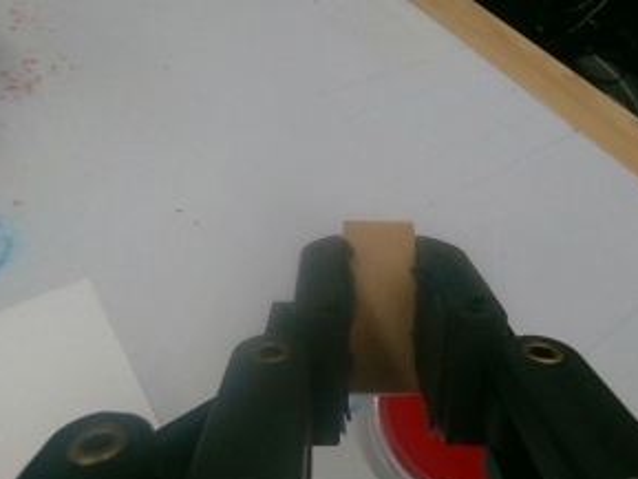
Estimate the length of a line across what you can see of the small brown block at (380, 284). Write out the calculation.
True span ≈ 3.6 cm
Edges: (379, 223), (384, 390)
Span in pixels = √((384 − 379)² + (390 − 223)²) = 167 px
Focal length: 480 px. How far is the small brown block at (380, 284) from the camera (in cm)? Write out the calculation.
Distance = focal length × true span ÷ span in pixels = 480 × 3.6 ÷ 167 = 10.3 cm
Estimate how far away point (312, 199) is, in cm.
28.5
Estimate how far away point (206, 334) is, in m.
0.228
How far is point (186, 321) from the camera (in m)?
0.231
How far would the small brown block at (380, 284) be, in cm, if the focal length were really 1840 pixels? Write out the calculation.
Distance = focal length × true span ÷ span in pixels = 1840 × 3.6 ÷ 167 = 39.7 cm
